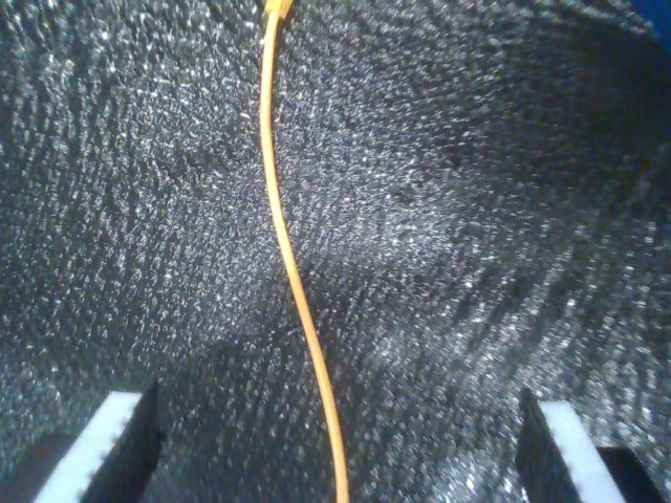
Depth estimate for the spot at (612, 144), please. Measure in mm. A rough figure will do.
The spot at (612, 144) lies at roughly 353 mm from the camera.

Guess how far the spot at (432, 19) is from the lens. Measure in mm. A rough figure will do.
Judging by eye, the spot at (432, 19) is 368 mm from the camera.

Please compute the straight-line distance between the spot at (191, 276) and the spot at (25, 26). Measure in mm. A rough figure will do.
Straight-line distance, the spot at (191, 276) to the spot at (25, 26): 178 mm.

